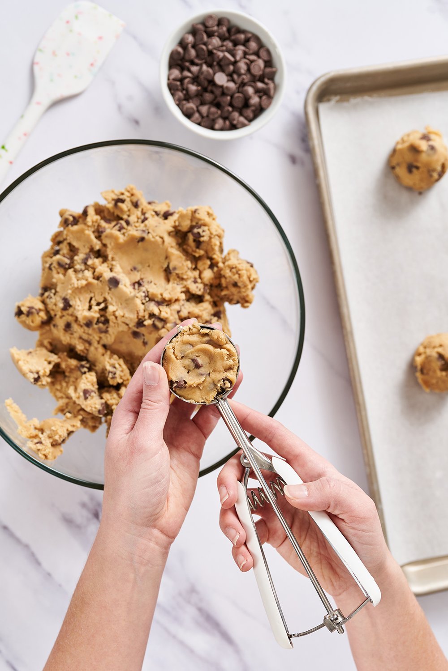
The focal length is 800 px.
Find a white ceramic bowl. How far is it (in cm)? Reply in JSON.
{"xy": [275, 63], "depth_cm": 60.0}
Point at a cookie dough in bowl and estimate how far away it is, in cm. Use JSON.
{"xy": [118, 304], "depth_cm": 53.5}
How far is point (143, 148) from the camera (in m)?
0.589
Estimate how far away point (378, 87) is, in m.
0.636
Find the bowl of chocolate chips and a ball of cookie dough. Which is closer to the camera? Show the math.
Bowl of chocolate chips: pixel (223, 74), depth: about 59.1 cm
Ball of cookie dough: pixel (200, 363), depth: about 49.7 cm
Comparison: 49.7 < 59.1
Closer to the camera: ball of cookie dough
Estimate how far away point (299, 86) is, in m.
0.642
